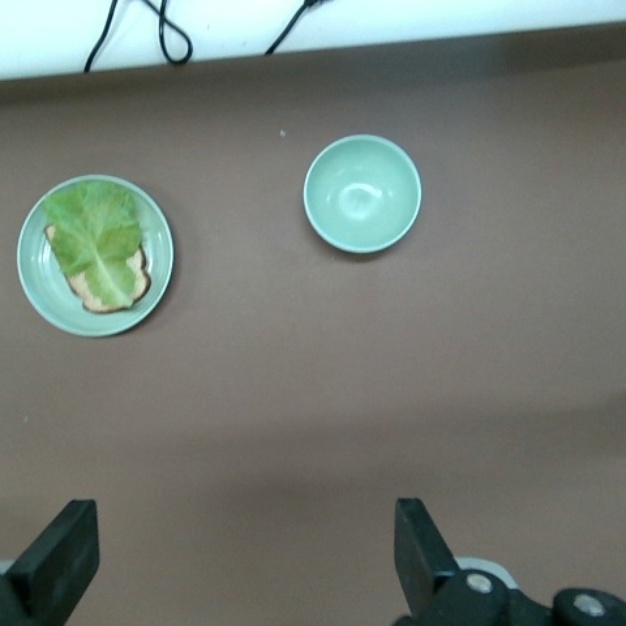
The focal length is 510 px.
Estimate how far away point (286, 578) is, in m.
0.634
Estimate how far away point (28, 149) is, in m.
0.657
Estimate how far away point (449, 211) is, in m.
0.627
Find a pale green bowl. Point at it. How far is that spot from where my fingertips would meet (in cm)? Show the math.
Where the fingertips would meet: at (247, 509), depth ≈ 16.4 cm
Pale green bowl: at (363, 192), depth ≈ 62.0 cm
Forward = object depth − fingertip depth = 62.0 − 16.4 = 45.6 cm
Right of the fingertips ≈ 11.3 cm
Down from the fingertips ≈ -21.7 cm
Total distance = √(forward² + right² + down²) = √(45.6² + 11.3² + (-21.7)²) = 51.7 cm
